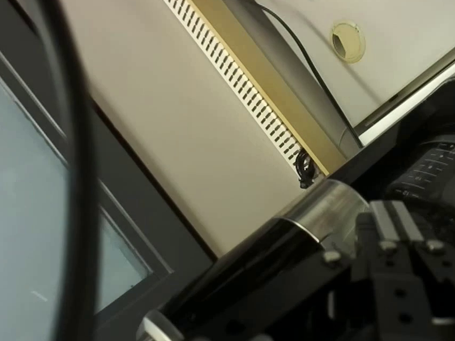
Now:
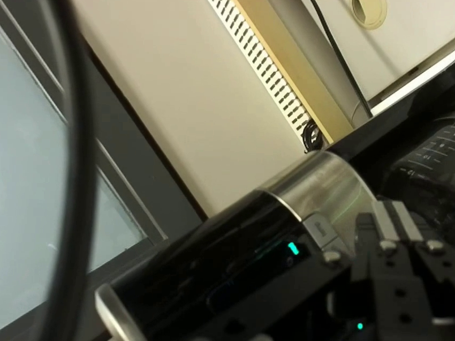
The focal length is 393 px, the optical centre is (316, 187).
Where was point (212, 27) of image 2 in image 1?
[203, 68]
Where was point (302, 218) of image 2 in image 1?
[319, 239]
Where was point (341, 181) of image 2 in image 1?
[348, 204]
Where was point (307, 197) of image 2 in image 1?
[320, 221]
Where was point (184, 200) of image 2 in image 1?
[187, 234]
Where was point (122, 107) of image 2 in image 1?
[123, 149]
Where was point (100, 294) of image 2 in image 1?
[149, 317]
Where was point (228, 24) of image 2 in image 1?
[217, 65]
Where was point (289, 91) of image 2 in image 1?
[279, 123]
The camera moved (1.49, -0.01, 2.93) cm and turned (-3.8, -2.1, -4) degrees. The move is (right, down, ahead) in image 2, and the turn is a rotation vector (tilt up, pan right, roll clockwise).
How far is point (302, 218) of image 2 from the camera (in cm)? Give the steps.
In image 1: (319, 239)
Lens distortion: small
With the camera's turn undone = (319, 239) rotated by (3.8, 2.1, 4) degrees = (331, 213)
Parallax in x = 331 - 302 = 29 px
Pixels from centre = 331 - 316 = 15 px
Depth = (focal length * move right - pixels from centre * move ahead) / parallax = (393 * 1.49 - 15 * 2.93) / 29 = (585.57 - 43.95) / 29 = 541.62 / 29 = 18.7 cm
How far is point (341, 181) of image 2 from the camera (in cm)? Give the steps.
In image 1: (348, 204)
Lens distortion: small
With the camera's turn undone = (348, 204) rotated by (3.8, 2.1, 4) degrees = (362, 181)
Parallax in x = 362 - 341 = 21 px
Pixels from centre = 362 - 316 = 46 px
Depth = (focal length * move right - pixels from centre * move ahead) / parallax = (393 * 1.49 - 46 * 2.93) / 21 = (585.57 - 134.78) / 21 = 450.79 / 21 = 21.5 cm
